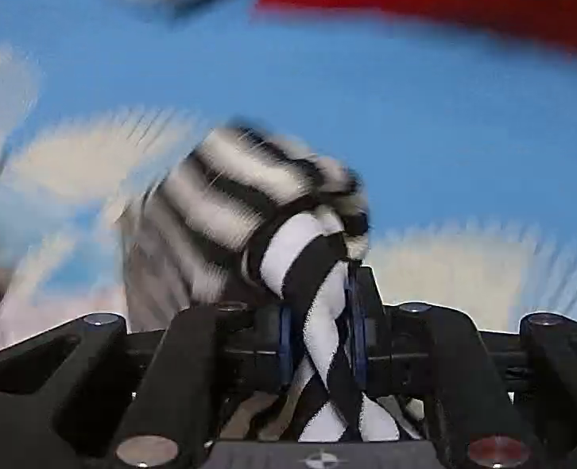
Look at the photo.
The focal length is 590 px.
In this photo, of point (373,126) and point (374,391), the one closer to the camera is point (374,391).
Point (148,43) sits 649 mm from the camera.
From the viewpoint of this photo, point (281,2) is 690 mm away.
